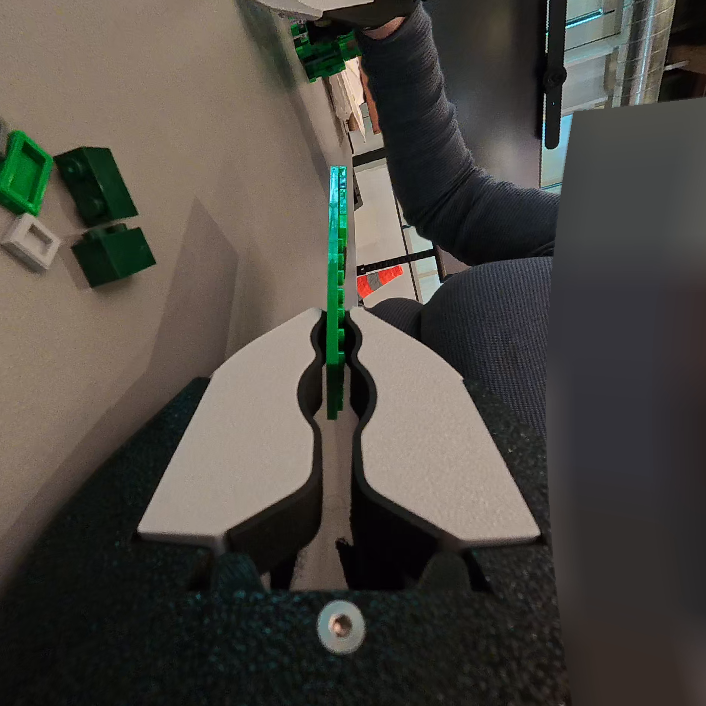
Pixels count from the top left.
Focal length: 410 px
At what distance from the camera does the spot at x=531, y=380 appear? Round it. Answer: About 31 centimetres
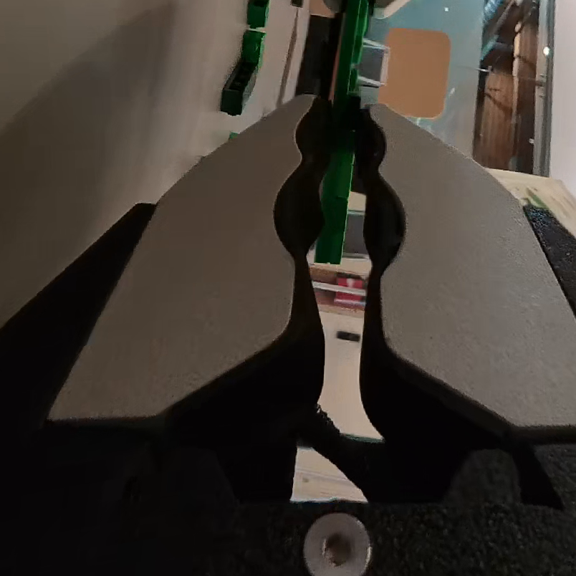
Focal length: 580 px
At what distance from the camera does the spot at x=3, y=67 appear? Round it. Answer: About 7 centimetres
